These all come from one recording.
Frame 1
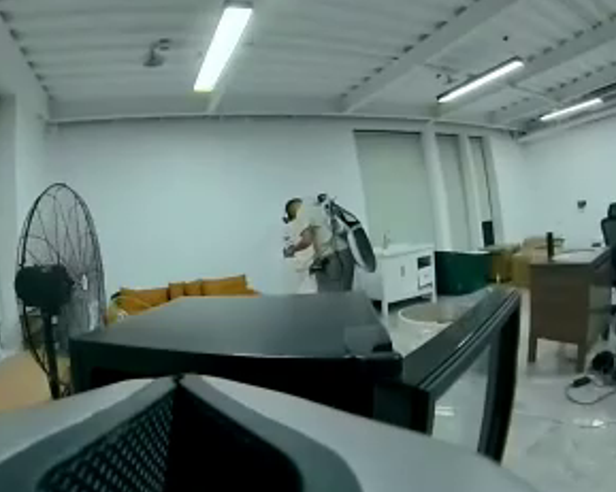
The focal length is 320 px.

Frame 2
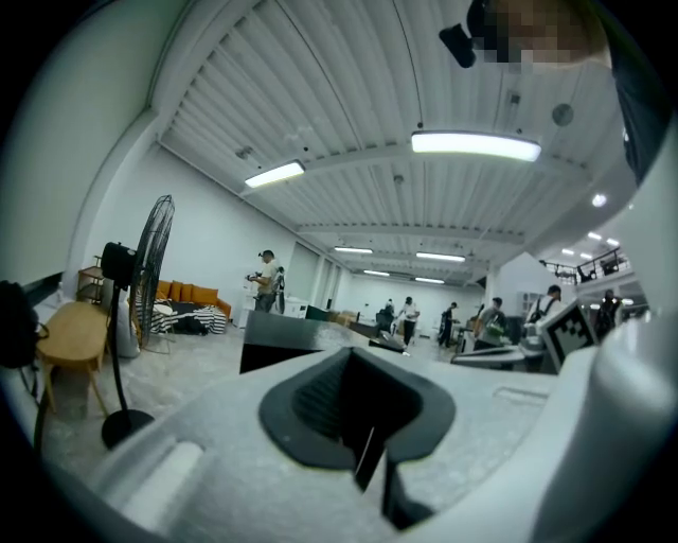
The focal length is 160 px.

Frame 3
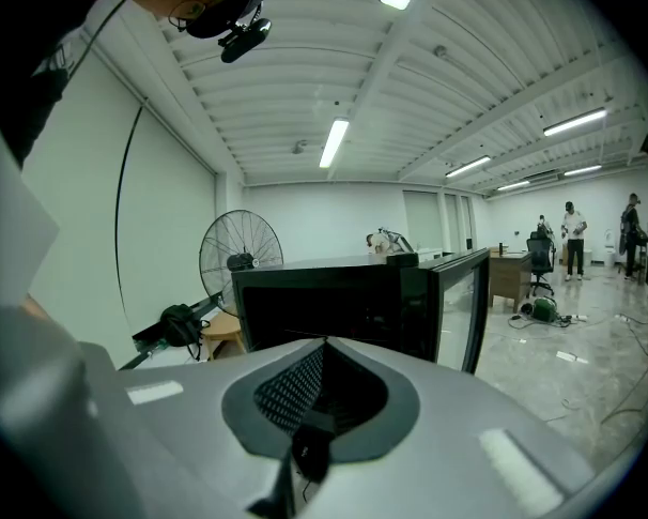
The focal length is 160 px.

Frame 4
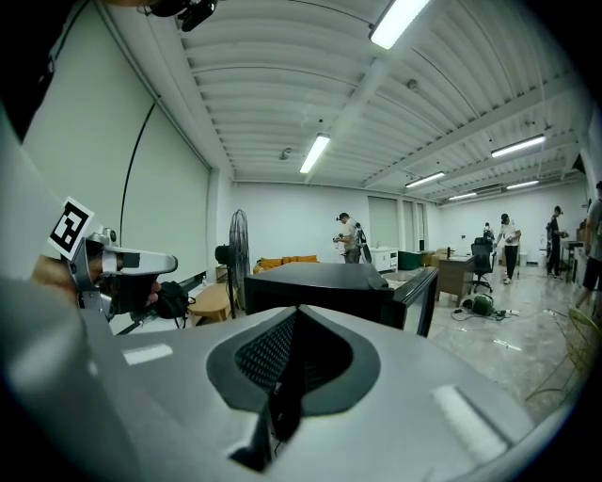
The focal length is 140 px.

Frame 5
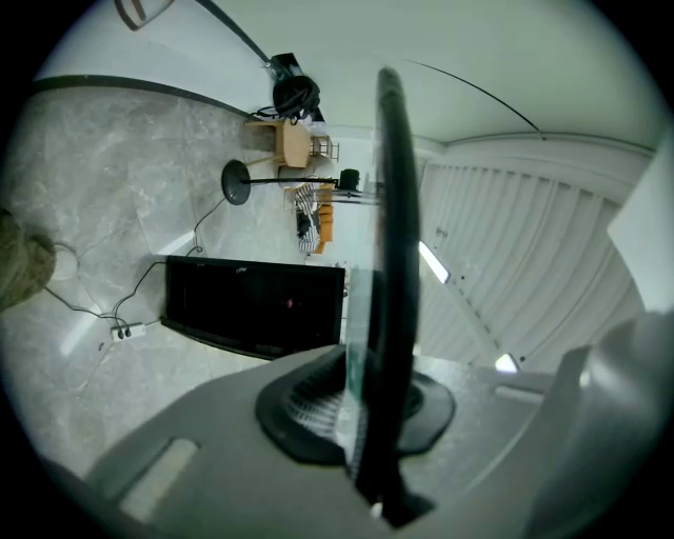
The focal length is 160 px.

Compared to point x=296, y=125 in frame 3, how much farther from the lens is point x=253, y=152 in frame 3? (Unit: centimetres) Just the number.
46
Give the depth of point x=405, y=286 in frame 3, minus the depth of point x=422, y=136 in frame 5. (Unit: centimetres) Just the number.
-172
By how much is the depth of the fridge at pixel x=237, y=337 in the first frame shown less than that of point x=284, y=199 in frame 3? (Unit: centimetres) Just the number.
300
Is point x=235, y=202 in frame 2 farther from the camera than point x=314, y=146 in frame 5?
yes
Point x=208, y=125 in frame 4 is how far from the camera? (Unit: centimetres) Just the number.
149
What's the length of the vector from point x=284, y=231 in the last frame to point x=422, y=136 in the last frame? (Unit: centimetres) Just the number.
270
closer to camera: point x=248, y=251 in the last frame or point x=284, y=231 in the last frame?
point x=248, y=251 in the last frame
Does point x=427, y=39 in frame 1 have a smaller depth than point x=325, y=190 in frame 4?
yes
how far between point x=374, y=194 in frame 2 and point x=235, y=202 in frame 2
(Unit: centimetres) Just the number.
273
